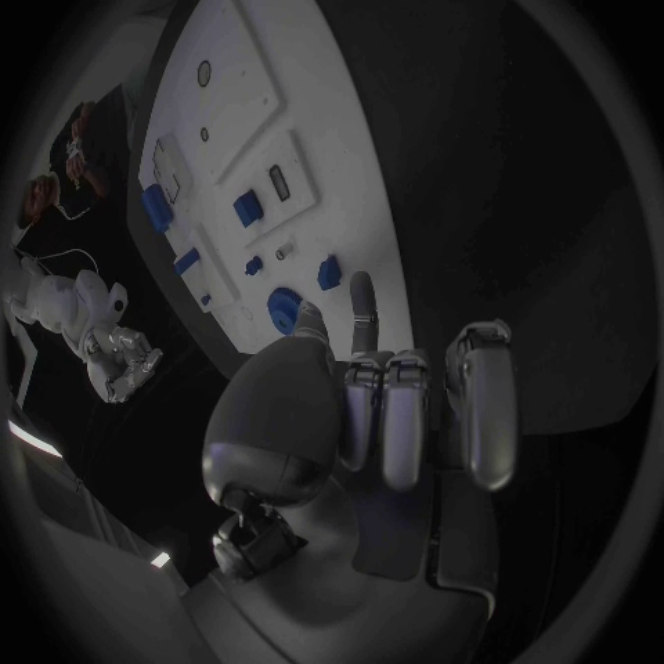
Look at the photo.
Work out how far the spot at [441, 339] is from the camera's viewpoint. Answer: 17.4 cm
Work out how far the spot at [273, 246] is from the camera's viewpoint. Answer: 18.5 cm
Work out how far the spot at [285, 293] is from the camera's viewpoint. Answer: 20.8 cm
